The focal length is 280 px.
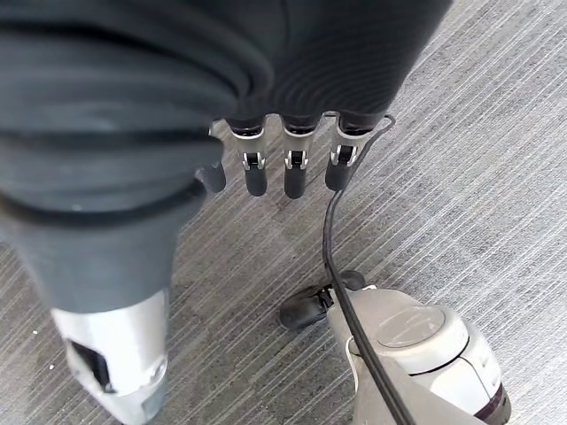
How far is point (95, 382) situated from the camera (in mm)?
62

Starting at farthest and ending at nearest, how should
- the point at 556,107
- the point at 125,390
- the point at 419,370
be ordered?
the point at 556,107 > the point at 419,370 > the point at 125,390

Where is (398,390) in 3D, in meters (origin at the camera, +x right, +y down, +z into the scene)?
(0.087, 0.113, 0.191)

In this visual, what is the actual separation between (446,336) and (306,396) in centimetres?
42.2

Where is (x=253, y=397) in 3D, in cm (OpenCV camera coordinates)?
(-3.3, 34.9, 56.9)

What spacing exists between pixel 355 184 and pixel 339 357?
0.338 m

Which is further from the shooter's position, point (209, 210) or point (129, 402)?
point (209, 210)

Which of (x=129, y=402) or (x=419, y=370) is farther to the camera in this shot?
(x=419, y=370)

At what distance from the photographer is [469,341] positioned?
0.742ft

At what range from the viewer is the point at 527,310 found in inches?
20.35

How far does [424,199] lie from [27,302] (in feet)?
2.707

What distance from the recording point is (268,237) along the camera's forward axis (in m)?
0.563

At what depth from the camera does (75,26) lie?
0.034m

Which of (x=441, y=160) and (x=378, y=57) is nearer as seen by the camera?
(x=378, y=57)

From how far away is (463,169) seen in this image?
0.526 meters

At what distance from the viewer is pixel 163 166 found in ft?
0.156

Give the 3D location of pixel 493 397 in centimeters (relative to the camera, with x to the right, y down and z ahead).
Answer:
(17.2, 13.3, 21.4)

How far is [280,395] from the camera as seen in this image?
56.2 cm

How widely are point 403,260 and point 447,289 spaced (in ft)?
0.319

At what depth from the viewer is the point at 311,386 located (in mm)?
554

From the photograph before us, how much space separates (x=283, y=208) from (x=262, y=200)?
46 millimetres

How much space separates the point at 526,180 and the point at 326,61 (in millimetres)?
642

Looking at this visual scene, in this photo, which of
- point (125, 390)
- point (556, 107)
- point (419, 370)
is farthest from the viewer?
point (556, 107)
